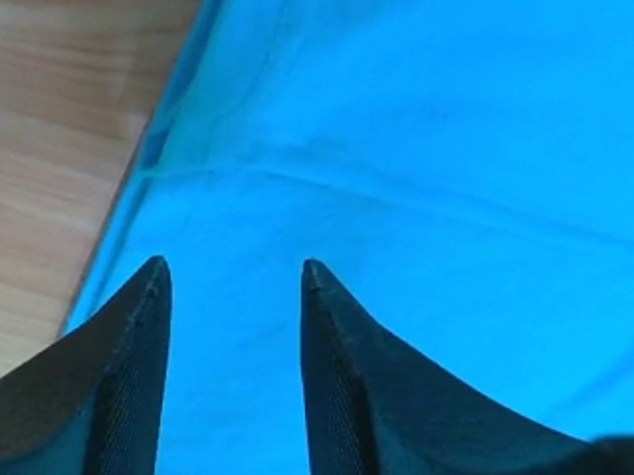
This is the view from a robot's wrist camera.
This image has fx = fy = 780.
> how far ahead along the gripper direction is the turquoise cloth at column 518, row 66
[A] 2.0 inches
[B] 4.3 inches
[A]
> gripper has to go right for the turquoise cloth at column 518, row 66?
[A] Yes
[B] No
[A]
